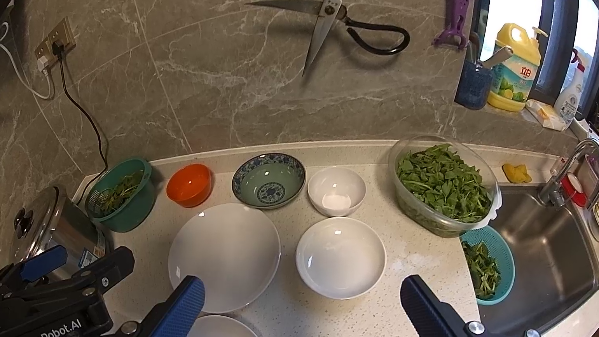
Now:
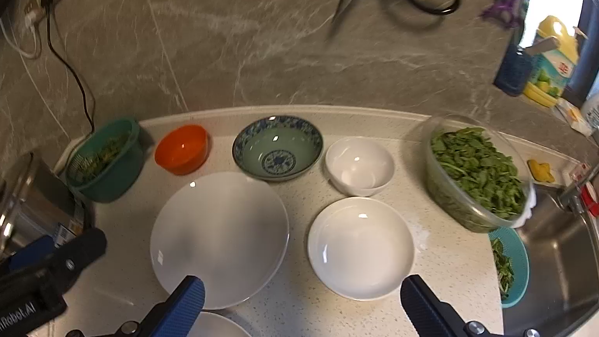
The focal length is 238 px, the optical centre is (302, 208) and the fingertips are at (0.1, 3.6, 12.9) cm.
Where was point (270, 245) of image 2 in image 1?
[265, 260]
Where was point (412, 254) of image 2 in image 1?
[384, 260]
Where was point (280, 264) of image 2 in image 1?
[274, 275]
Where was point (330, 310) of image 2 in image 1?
[317, 309]
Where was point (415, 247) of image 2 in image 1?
[387, 254]
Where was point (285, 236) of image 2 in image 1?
[278, 253]
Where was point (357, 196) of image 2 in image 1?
[335, 216]
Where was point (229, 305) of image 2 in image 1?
[234, 309]
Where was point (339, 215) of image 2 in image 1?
[321, 233]
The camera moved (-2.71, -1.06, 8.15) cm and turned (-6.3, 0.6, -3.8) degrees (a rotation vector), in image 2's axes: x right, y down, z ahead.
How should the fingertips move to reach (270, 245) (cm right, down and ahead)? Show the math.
Same point in image 1: (265, 260)
Lens distortion: too large to triangulate
Depth ≈ 34.5 cm
Right of the camera = (x − centre x) × depth ÷ focal length = (270 − 302) × 34.5 ÷ 238 = -4.6 cm
Down from the camera = (y − centre y) × depth ÷ focal length = (245 − 208) × 34.5 ÷ 238 = 5.4 cm
Offset = (right, down, depth) − fingertips = (-4.6, 5.4, 34.5) − (0.1, 3.6, 12.9) = (-4.7, 1.8, 21.6) cm
If I closed now, would that point be between the fingertips? no
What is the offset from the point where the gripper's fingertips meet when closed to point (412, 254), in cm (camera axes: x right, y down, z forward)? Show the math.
Same point in image 1: (384, 260)
Lens distortion: too large to triangulate
Depth ≈ 31.0 cm
Right of the camera ≈ 15.7 cm
Down from the camera ≈ 6.6 cm
Offset = (right, down, depth) − fingertips = (15.7, 6.6, 31.0) − (0.1, 3.6, 12.9) = (15.6, 3.0, 18.1) cm
If I closed now, would that point be between the fingertips? no
